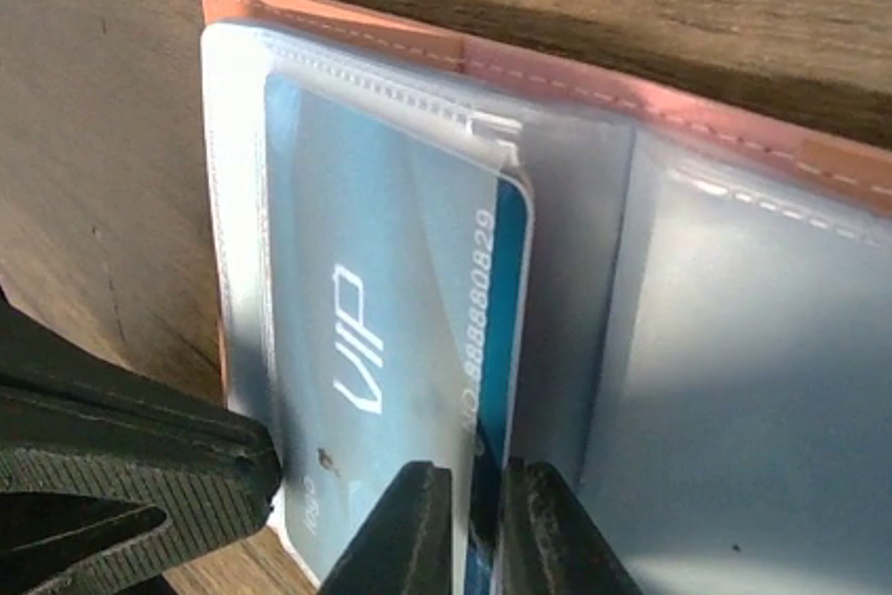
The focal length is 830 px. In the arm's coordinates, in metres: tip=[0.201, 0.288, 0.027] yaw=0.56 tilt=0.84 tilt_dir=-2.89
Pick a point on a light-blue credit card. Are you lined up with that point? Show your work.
Light-blue credit card: at (395, 237)
Going straight down, the gripper lands at: (495, 503)
Error right in the image ≈ -0.017 m
Error up in the image ≈ 0.029 m
Image right, in the arm's axes = (cos(yaw), sin(yaw)) = (cos(0.56), sin(0.56)) = (0.847, 0.531)
Image up, in the arm's axes = (-sin(yaw), cos(yaw)) = (-0.531, 0.847)
Move = error right * image right + error up * image up = -0.017 * (0.847, 0.531) + 0.029 * (-0.531, 0.847) = (-0.030, 0.016) m
New position = tip + move = (0.201, 0.288) + (-0.030, 0.016) = (0.171, 0.304) m
Length of the move = sqrt((-0.030)^2 + 0.016^2) = 0.034 m
Lined up (within 0.02 m)? 0.034 >= 0.02, so no
